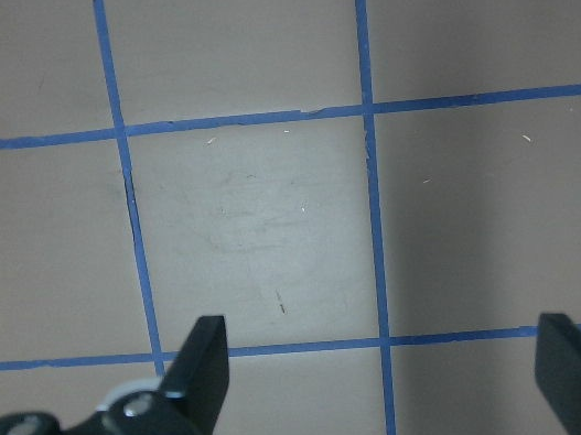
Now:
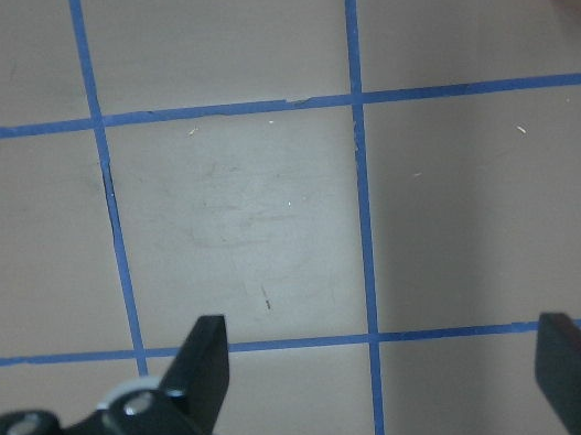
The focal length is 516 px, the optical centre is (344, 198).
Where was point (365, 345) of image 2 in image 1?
[376, 349]
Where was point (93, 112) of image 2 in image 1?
[116, 123]
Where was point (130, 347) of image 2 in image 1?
[148, 350]
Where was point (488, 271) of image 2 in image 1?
[497, 276]
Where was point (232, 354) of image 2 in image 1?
[247, 357]
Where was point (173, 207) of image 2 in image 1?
[192, 214]
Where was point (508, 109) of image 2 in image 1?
[514, 118]
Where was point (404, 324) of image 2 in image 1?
[414, 328]
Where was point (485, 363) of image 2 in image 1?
[494, 367]
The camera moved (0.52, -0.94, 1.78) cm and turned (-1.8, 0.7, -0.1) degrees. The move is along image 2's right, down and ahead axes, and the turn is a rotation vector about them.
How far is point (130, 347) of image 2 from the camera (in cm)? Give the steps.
Same point in image 1: (148, 350)
Lens distortion: small
Corrected for the turn = (148, 350) rotated by (1.8, -0.7, 0.1) degrees = (142, 333)
Disparity in y = 333 - 347 = -14 px
Pixels from centre = 333 - 198 = 135 px
Depth = (focal length * move down - pixels from centre * move ahead) / disparity = (516 * (-0.94) - 135 * 1.78) / (-14) = (-485.04 - 240.3) / (-14) = -725.34 / (-14) = 51.8 cm
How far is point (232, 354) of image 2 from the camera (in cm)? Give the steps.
Same point in image 1: (247, 357)
Lens distortion: small
Corrected for the turn = (247, 357) rotated by (1.8, -0.7, 0.1) degrees = (241, 340)
Disparity in y = 340 - 354 = -14 px
Pixels from centre = 340 - 198 = 142 px
Depth = (focal length * move down - pixels from centre * move ahead) / disparity = (516 * (-0.94) - 142 * 1.78) / (-14) = (-485.04 - 252.76) / (-14) = -737.8 / (-14) = 52.7 cm
